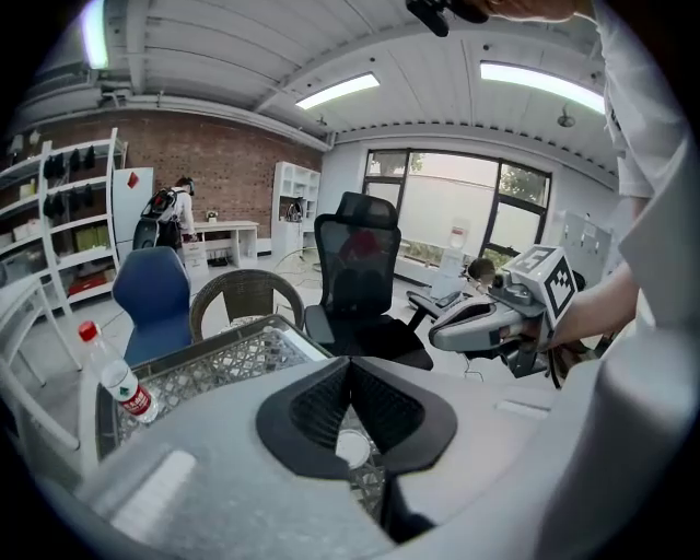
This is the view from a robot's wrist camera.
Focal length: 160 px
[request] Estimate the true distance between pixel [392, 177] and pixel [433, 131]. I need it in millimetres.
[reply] roughly 1218 millimetres
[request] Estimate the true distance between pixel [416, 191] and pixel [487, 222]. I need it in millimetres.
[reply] roughly 1421 millimetres
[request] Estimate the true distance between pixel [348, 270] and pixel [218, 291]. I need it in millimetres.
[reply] roughly 705 millimetres
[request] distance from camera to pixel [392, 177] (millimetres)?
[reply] roughly 3086 millimetres
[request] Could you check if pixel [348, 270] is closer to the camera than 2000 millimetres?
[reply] yes
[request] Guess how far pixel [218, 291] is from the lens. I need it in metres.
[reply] roughly 0.73 metres
